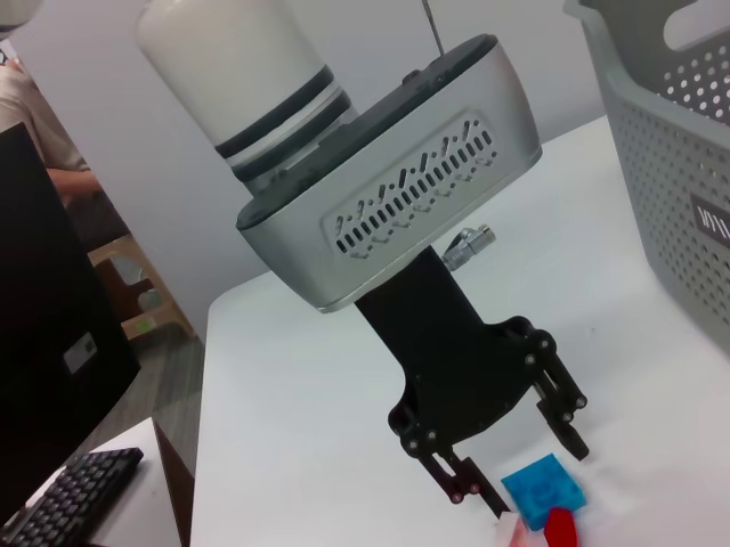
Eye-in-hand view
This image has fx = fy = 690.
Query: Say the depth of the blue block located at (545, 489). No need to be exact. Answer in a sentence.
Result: The blue block located at (545, 489) sits about 358 millimetres away.
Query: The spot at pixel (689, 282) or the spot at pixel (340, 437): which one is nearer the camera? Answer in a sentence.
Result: The closer one is the spot at pixel (689, 282).
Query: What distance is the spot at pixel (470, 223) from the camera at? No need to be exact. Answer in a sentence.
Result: I'd estimate 664 millimetres.
